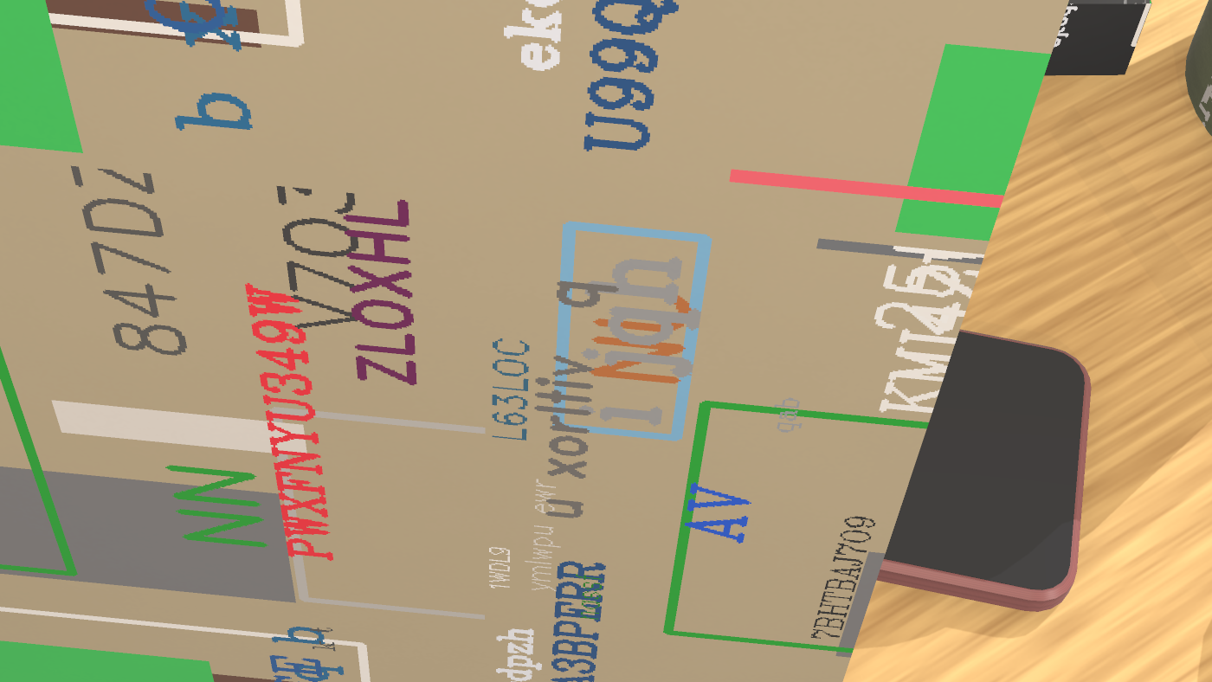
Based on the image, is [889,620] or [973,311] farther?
[973,311]

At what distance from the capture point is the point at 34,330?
25.1cm

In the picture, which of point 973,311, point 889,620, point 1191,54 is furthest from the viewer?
point 1191,54

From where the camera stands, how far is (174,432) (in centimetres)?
26.8

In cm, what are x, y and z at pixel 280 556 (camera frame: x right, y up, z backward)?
(-4.8, -3.2, -29.3)

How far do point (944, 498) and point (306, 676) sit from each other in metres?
0.184

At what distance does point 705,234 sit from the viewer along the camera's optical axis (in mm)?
224

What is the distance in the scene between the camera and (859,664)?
0.439 m

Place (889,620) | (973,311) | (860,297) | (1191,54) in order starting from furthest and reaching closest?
(1191,54) > (973,311) > (889,620) > (860,297)

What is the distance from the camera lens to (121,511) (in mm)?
286

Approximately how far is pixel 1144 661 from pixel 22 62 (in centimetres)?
31.3

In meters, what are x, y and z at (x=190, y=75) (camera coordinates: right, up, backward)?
(-0.044, 0.028, -0.210)

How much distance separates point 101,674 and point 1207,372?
0.287 metres

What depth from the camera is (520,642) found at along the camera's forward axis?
309mm

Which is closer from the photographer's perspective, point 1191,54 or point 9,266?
point 9,266

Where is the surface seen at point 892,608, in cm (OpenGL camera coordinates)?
(6.5, -6.0, -44.8)

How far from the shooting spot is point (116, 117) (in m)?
0.216

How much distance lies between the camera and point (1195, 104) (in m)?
0.534

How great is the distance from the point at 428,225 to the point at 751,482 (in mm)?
64

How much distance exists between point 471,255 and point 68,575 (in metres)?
0.109

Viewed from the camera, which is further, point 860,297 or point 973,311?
point 973,311

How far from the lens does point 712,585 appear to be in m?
0.289
